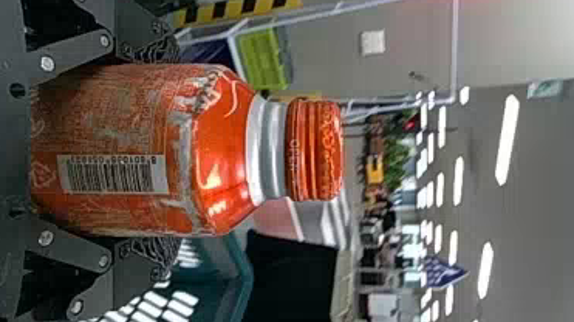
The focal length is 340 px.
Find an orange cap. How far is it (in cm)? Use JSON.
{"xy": [314, 130], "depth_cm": 12.5}
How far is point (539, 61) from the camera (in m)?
1.833
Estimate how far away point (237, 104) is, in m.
0.122
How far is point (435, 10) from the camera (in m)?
1.779
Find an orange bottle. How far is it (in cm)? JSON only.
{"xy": [166, 150], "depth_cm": 10.9}
